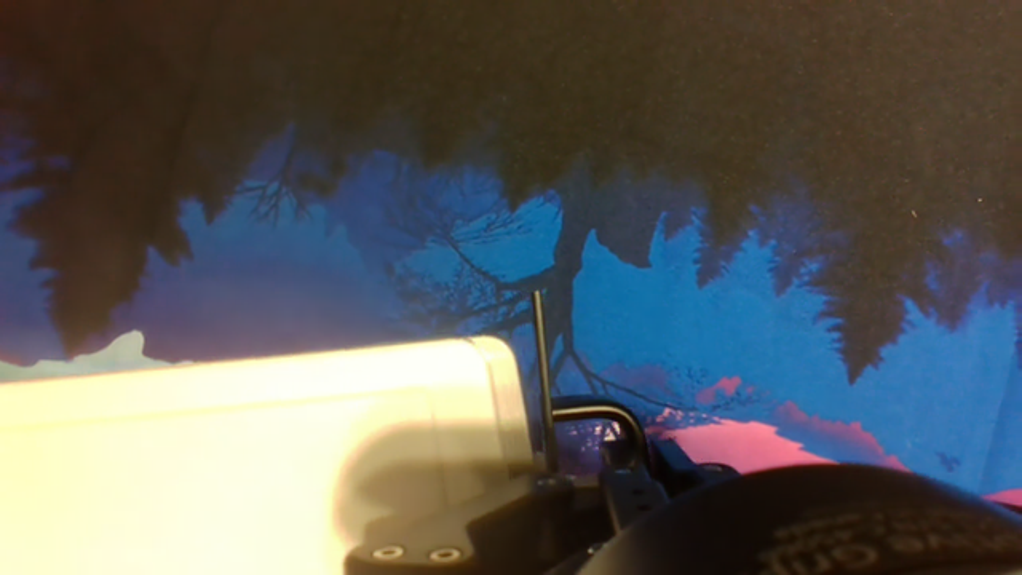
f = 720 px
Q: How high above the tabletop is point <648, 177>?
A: 0.0 cm.
